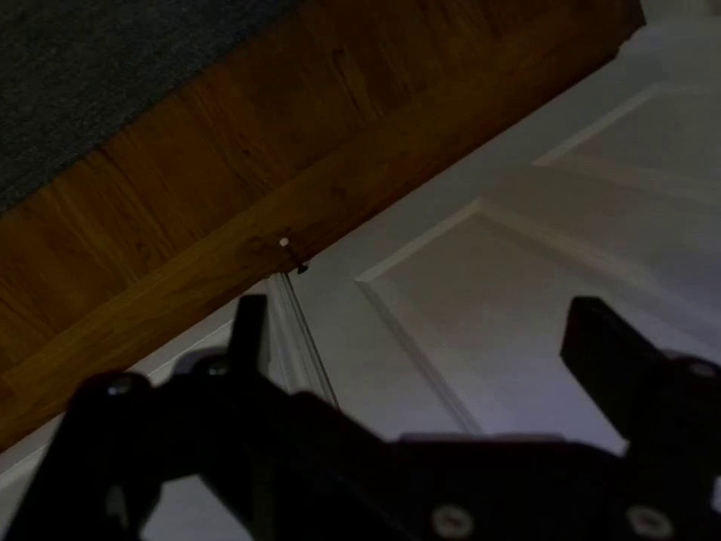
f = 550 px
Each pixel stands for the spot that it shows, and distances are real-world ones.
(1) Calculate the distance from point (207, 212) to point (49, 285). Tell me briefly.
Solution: roughly 33.7 centimeters
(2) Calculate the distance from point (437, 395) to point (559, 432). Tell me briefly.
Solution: roughly 14.3 centimeters
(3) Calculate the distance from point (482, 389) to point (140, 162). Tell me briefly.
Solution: roughly 75.7 centimeters
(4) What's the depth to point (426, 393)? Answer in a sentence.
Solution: It's 61.0 centimeters away.
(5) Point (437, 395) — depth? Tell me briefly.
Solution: Around 60.0 centimeters.
